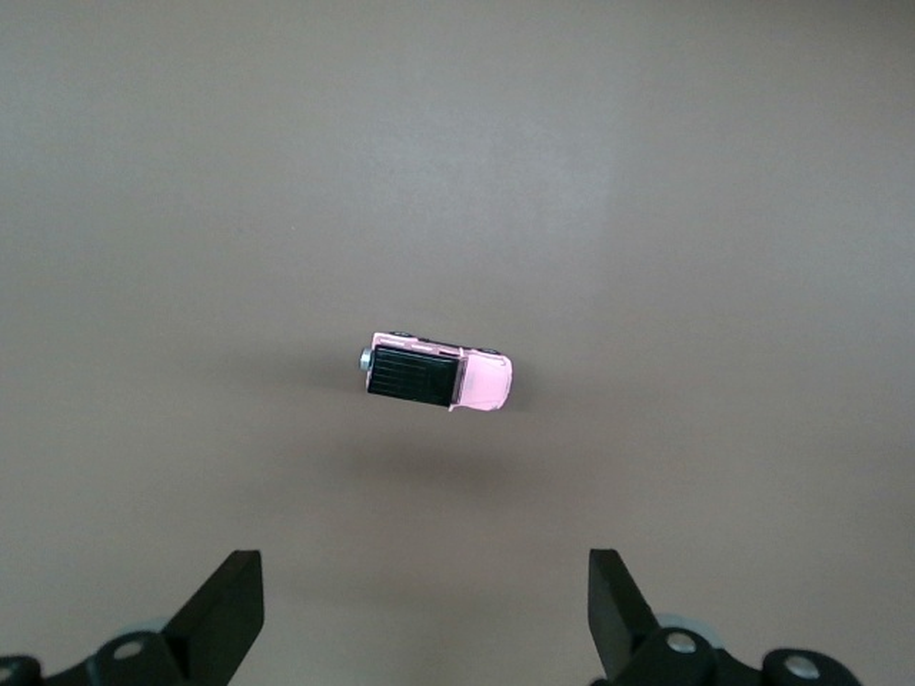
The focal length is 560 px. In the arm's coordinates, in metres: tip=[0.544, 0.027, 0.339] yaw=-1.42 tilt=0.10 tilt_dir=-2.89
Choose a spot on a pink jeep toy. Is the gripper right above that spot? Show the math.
Pink jeep toy: pixel (408, 368)
Where the gripper would land: (445, 352)
Gap right in the picture: about -0.031 m
Gap up in the picture: about -0.009 m
Picture right, in the arm's axes = (cos(yaw), sin(yaw)) = (cos(-1.42), sin(-1.42)) = (0.150, -0.989)
Picture up, in the arm's axes = (-sin(yaw), cos(yaw)) = (0.989, 0.150)
Move = gap right * picture right + gap up * picture up = -0.031 * (0.150, -0.989) + (-0.009) * (0.989, 0.150) = (-0.014, 0.029) m
New position = tip + move = (0.544, 0.027) + (-0.014, 0.029) = (0.530, 0.056) m
Length of the move = sqrt((-0.014)^2 + 0.029^2) = 0.032 m
Lined up (within 0.02 m)? 0.032 >= 0.02, so no
